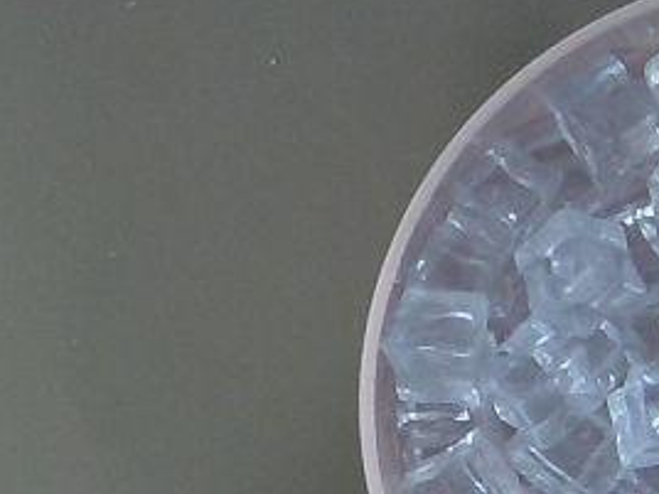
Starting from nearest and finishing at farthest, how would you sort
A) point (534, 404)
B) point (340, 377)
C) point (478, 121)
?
1. point (478, 121)
2. point (534, 404)
3. point (340, 377)

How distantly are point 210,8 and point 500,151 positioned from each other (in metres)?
0.118

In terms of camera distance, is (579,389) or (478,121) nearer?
(478,121)

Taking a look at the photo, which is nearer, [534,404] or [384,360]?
[384,360]

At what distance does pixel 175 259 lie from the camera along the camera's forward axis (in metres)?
0.361

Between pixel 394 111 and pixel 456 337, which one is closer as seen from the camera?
pixel 456 337

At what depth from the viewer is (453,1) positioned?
0.366 meters

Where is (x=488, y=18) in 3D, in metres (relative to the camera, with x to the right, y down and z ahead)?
(0.049, -0.071, 0.366)

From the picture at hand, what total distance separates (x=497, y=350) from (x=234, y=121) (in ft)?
0.399

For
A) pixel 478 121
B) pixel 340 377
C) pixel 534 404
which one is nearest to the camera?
pixel 478 121

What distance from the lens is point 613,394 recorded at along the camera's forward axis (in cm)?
30.2

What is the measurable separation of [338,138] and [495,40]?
5.7cm

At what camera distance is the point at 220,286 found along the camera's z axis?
14.19 inches

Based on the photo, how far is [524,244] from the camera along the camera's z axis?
0.297 meters

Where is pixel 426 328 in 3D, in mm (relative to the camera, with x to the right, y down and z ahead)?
(23, 20, 281)

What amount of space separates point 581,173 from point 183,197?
126 millimetres

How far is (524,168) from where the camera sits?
0.297 meters

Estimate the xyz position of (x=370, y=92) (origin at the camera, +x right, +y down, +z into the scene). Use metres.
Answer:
(0.012, -0.048, 0.364)

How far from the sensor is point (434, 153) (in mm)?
364

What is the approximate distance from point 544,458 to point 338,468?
0.080m

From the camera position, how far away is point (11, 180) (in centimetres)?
36.1

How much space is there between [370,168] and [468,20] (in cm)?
5.5

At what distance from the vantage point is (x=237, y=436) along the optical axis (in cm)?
35.8
